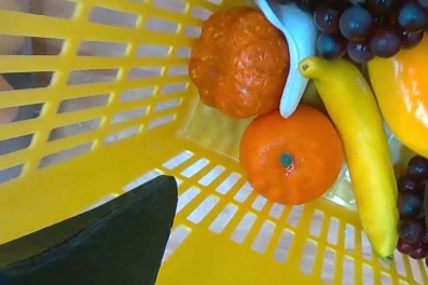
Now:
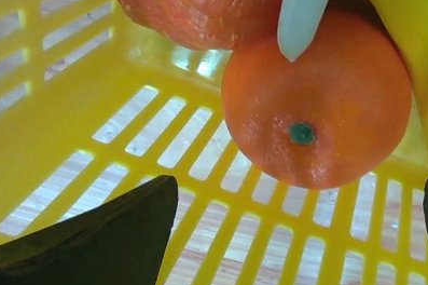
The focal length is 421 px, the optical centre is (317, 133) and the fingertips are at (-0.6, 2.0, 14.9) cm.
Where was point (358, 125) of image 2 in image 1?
[315, 156]
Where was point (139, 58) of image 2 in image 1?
[184, 135]
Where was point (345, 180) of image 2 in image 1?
[307, 193]
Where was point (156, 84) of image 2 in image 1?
[192, 150]
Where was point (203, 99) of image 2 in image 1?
[219, 161]
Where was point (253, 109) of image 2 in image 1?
[263, 145]
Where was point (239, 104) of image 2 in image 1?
[254, 144]
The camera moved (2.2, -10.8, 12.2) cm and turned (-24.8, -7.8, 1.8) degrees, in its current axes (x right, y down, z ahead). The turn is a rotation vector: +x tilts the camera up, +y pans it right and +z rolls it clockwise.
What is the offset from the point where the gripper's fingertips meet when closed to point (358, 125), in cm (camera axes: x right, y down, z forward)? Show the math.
In image 1: (315, 156)
Lens distortion: small
With the camera's turn undone = (315, 156) rotated by (24.8, 7.8, -1.8) degrees = (373, -36)
Parallax in y = -36 − 125 = -161 px
Pixels from centre = -36 − 133 = -169 px
Depth = (focal length × move down − pixels from centre × move ahead) / parallax = (421 × (-10.8) − (-169) × 12.2) / (-161) = (-4546.8 − (-2061.8)) / (-161) = -2485 / (-161) = 15.4 cm
Right of the camera = (x − centre x) × depth / focal length = (358 − 317) × 15.4 / 421 = 1.5 cm
Down from the camera = (y − centre y) × depth / focal length = (125 − 133) × 15.4 / 421 = -0.3 cm
Offset = (right, down, depth) − fingertips = (1.5, -0.3, 15.4) − (-0.6, 2.0, 14.9) = (2.1, -2.3, 0.5) cm
Between the fingers? no
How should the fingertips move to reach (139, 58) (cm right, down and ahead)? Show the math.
In image 1: (184, 135)
Lens distortion: small
With the camera's turn undone = (184, 135) rotated by (24.8, 7.8, -1.8) degrees = (233, -52)
Parallax in y = -52 − 58 = -110 px
Pixels from centre = -52 − 133 = -185 px
Depth = (focal length × move down − pixels from centre × move ahead) / parallax = (421 × (-10.8) − (-185) × 12.2) / (-110) = (-4546.8 − (-2257)) / (-110) = -2289.8 / (-110) = 20.8 cm
Right of the camera = (x − centre x) × depth / focal length = (139 − 317) × 20.8 / 421 = -8.8 cm
Down from the camera = (y − centre y) × depth / focal length = (58 − 133) × 20.8 / 421 = -3.7 cm
Offset = (right, down, depth) − fingertips = (-8.8, -3.7, 20.8) − (-0.6, 2.0, 14.9) = (-8.2, -5.7, 5.9) cm
Between the fingers? no
